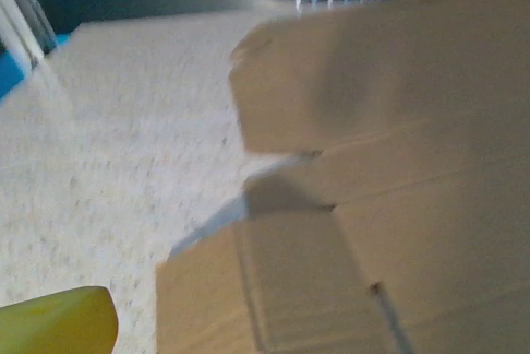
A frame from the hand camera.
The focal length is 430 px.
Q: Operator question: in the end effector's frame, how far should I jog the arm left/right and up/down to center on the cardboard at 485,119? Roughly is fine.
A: 11 centimeters to the right, then 4 centimeters down
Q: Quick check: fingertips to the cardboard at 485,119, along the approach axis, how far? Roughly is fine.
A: ~21 centimeters
